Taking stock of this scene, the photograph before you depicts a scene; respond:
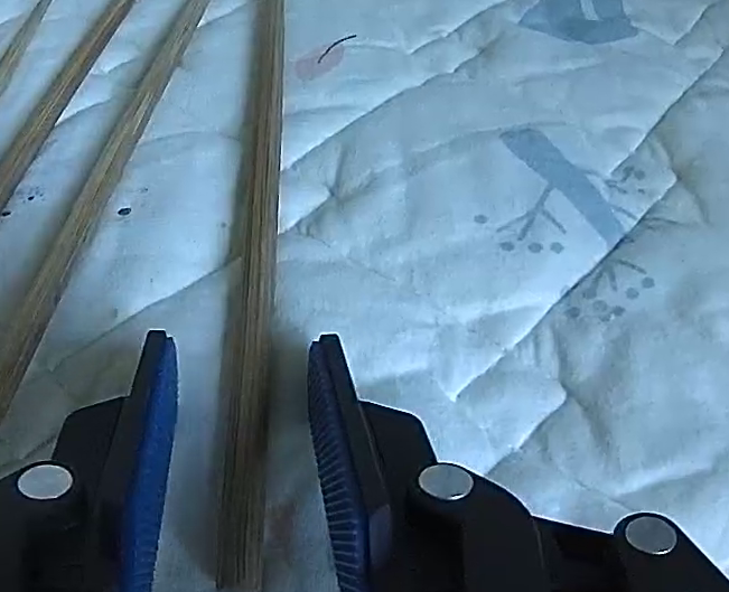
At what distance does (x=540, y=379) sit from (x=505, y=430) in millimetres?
14

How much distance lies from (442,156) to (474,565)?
122mm

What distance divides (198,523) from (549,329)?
8.0cm

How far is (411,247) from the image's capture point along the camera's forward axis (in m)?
0.155

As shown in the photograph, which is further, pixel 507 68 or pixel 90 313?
pixel 507 68

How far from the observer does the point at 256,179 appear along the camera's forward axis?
16.5 centimetres

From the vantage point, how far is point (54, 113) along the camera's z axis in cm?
17.9

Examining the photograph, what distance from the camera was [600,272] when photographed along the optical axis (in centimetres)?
15.3

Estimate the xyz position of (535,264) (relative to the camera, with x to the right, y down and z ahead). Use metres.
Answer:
(0.039, -0.006, 0.154)

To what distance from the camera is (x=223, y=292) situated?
146 millimetres

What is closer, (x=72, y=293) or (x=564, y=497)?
(x=564, y=497)

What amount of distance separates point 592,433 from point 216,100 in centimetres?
13.4

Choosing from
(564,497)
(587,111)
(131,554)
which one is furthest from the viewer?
(587,111)

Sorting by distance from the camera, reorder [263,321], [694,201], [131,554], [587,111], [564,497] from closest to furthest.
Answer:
[131,554] < [564,497] < [263,321] < [694,201] < [587,111]

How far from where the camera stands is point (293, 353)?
13.7 cm

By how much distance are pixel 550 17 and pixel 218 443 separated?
0.182 m

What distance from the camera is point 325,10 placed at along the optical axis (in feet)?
0.727

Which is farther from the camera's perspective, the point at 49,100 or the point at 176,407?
the point at 49,100

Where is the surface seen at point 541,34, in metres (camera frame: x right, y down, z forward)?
(0.062, -0.084, 0.214)

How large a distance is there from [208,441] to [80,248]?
5.9 centimetres

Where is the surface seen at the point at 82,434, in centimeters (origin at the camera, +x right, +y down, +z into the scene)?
(-3.8, 2.0, 8.9)

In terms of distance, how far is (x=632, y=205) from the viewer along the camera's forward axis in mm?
167

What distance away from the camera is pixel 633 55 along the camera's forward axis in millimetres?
208
